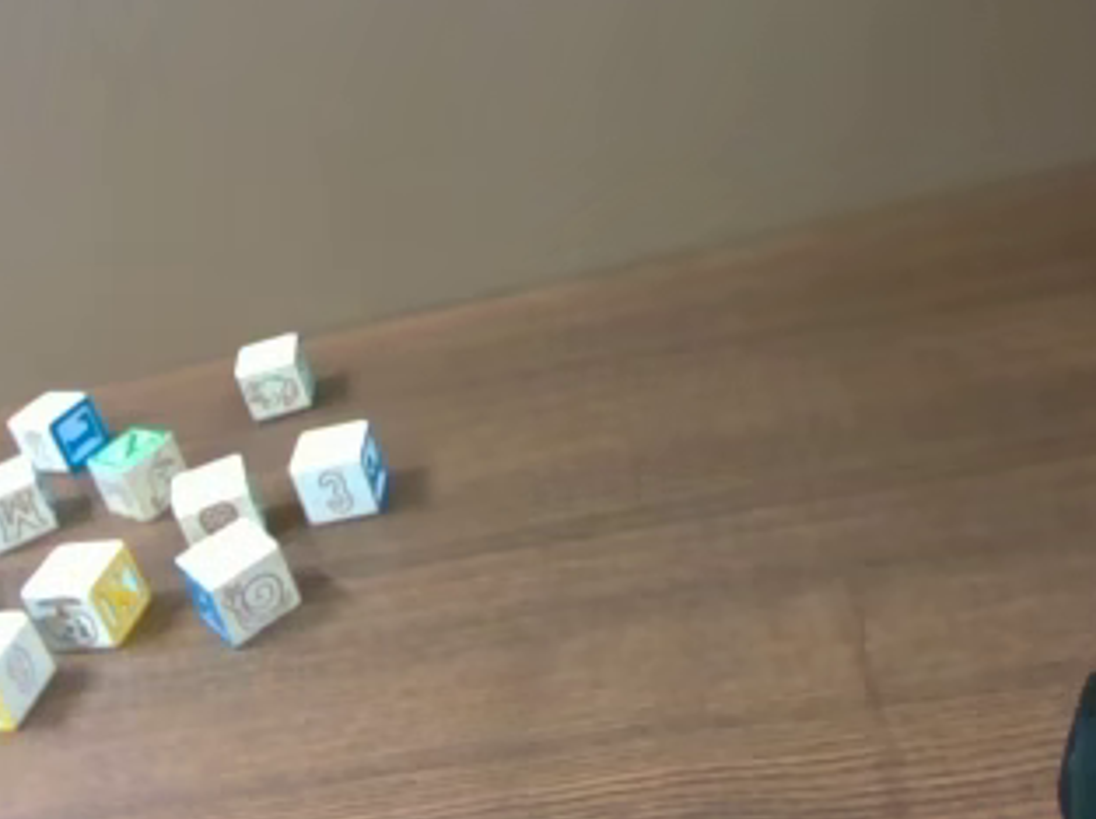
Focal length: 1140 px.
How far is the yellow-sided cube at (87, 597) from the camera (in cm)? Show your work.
Real size ≈ 4.5 cm
Edges: (59, 546), (113, 644)
Apparent size = sqrt((113 - 59)^2 + (644 - 546)^2) = 112 px
Distance from the camera = focal length * real size / apparent size = 1140 * 4.5 / 112 = 45.8 cm
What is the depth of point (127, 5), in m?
0.57
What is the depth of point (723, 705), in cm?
33.0
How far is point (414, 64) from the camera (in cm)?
58.4
